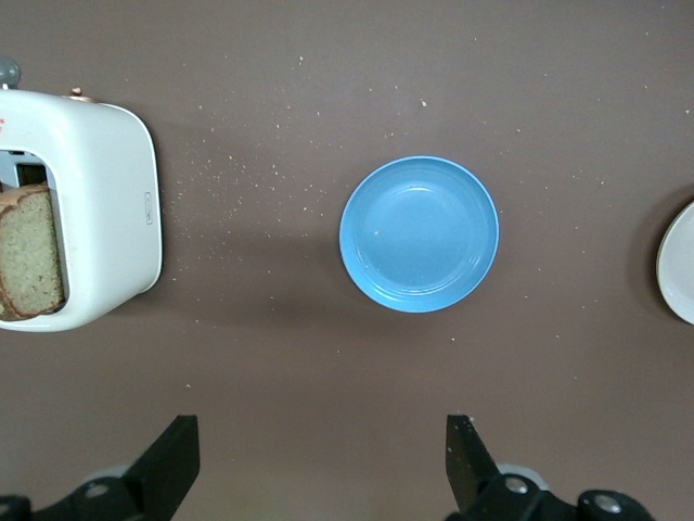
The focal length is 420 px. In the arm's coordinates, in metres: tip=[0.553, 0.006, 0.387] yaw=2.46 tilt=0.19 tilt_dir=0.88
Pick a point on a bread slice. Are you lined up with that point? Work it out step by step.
Bread slice: at (29, 265)
Where the gripper would land: (342, 234)
Offset right in the picture: about -0.262 m
Offset up in the picture: about 0.014 m, ignoring height (the point only appears below the landing spot because of the viewpoint)
Picture right, in the arm's axes = (cos(yaw), sin(yaw)) = (cos(2.46), sin(2.46)) = (-0.777, 0.630)
Picture up, in the arm's axes = (-sin(yaw), cos(yaw)) = (-0.630, -0.777)
Move = offset right * picture right + offset up * picture up = -0.262 * (-0.777, 0.630) + 0.014 * (-0.630, -0.777) = (0.195, -0.176) m
Target = tip + move = (0.553, 0.006) + (0.195, -0.176) = (0.748, -0.170) m
Distance to move = sqrt(0.195^2 + (-0.176)^2) = 0.263 m
Lined up (within 0.02 m)? 0.263 >= 0.02, so no
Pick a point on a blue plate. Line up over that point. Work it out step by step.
Blue plate: at (420, 221)
Where the gripper would land: (342, 234)
Offset right in the picture: about 0.099 m
Offset up in the picture: about 0.011 m
Picture right, in the arm's axes = (cos(yaw), sin(yaw)) = (cos(2.46), sin(2.46)) = (-0.777, 0.630)
Picture up, in the arm's axes = (-sin(yaw), cos(yaw)) = (-0.630, -0.777)
Move = offset right * picture right + offset up * picture up = 0.099 * (-0.777, 0.630) + 0.011 * (-0.630, -0.777) = (-0.084, 0.054) m
Target = tip + move = (0.553, 0.006) + (-0.084, 0.054) = (0.469, 0.060) m
Distance to move = sqrt((-0.084)^2 + 0.054^2) = 0.100 m
Lined up already (within 0.02 m)? 0.100 >= 0.02, so no
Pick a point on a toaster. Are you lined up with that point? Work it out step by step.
Toaster: at (80, 145)
Where the gripper would land: (342, 234)
Offset right in the picture: about -0.229 m
Offset up in the picture: about 0.111 m
Picture right, in the arm's axes = (cos(yaw), sin(yaw)) = (cos(2.46), sin(2.46)) = (-0.777, 0.630)
Picture up, in the arm's axes = (-sin(yaw), cos(yaw)) = (-0.630, -0.777)
Move = offset right * picture right + offset up * picture up = -0.229 * (-0.777, 0.630) + 0.111 * (-0.630, -0.777) = (0.108, -0.231) m
Target = tip + move = (0.553, 0.006) + (0.108, -0.231) = (0.661, -0.225) m
Distance to move = sqrt(0.108^2 + (-0.231)^2) = 0.255 m
Lined up (within 0.02 m)? 0.255 >= 0.02, so no
